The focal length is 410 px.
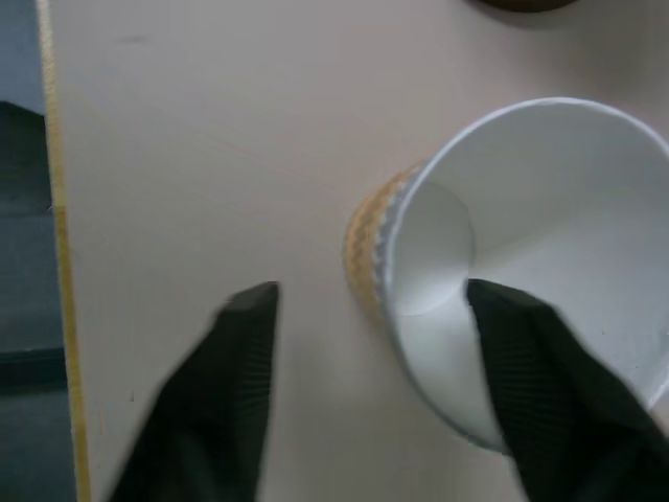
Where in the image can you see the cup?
(591, 241)

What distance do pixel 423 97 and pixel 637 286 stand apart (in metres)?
0.104

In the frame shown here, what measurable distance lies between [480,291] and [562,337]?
26mm

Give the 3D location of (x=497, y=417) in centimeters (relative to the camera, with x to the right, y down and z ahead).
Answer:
(3.4, 3.4, 8.4)

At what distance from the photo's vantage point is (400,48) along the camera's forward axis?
0.547 feet

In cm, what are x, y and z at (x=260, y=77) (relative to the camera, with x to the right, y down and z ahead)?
(-2.6, -6.7, 15.8)

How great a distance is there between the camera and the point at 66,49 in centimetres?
14.6

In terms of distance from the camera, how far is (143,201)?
0.509 feet

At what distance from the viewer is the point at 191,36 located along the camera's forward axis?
0.502ft

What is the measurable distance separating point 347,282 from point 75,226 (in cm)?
10.5

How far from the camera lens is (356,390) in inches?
6.67

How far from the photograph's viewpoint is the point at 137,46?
0.492 feet

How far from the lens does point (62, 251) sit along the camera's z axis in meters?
0.153

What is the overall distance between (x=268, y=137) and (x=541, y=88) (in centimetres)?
12.1

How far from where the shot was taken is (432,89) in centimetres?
17.0
